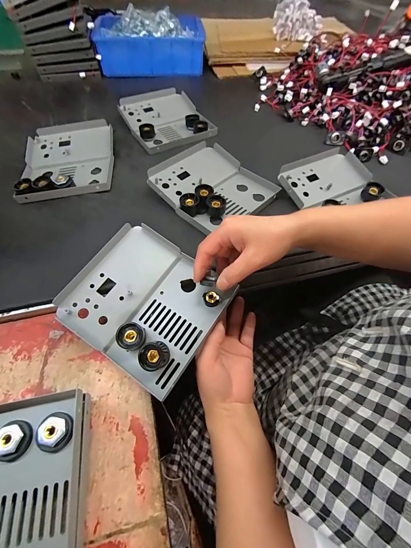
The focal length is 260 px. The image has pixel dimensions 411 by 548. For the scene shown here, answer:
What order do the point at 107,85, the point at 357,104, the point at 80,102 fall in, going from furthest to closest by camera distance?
1. the point at 107,85
2. the point at 80,102
3. the point at 357,104

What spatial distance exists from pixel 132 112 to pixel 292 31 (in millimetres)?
615

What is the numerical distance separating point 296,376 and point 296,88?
696 millimetres

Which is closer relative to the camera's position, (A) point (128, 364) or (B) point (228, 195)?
(A) point (128, 364)

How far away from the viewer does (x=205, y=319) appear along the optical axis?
31.5cm

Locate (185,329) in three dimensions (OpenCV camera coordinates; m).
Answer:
(-0.024, 0.067, 0.313)

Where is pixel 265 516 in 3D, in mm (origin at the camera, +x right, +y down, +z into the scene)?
(51, 205, 221)

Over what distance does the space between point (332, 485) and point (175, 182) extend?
16.34 inches

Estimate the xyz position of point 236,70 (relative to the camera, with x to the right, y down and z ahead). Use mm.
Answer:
(91, -586, 752)

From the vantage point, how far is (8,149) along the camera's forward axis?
1.785 feet

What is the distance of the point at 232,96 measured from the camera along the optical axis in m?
0.68

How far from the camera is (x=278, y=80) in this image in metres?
0.71

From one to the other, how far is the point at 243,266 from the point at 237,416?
0.16m

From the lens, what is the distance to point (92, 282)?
0.33 meters

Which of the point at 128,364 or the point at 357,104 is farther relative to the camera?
the point at 357,104

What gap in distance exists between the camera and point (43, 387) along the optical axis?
28.6 centimetres

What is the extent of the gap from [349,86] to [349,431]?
72.2 cm

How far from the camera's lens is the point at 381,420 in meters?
0.18

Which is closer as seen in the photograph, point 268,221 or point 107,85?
point 268,221

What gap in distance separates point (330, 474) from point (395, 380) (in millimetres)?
84

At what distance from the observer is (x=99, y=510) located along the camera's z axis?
229 mm

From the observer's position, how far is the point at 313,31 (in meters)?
0.79

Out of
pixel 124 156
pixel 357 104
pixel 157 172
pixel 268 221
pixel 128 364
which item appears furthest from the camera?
pixel 357 104
